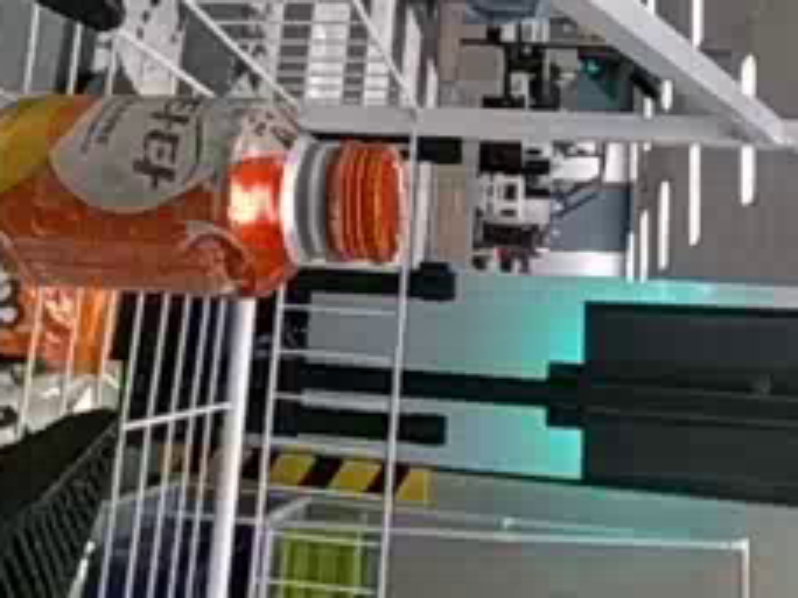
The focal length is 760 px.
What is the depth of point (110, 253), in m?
0.228
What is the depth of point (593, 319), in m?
1.398
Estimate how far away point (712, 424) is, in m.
1.306
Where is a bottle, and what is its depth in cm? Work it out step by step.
Location: (180, 194)
Edges: (185, 291), (189, 99)
Apparent size = √((189 − 185)² + (291 − 99)²) = 192 px
Physical size ≈ 5.9 cm
Distance from the camera = focal length × physical size / apparent size = 760 × 5.9 / 192 = 23.4 cm
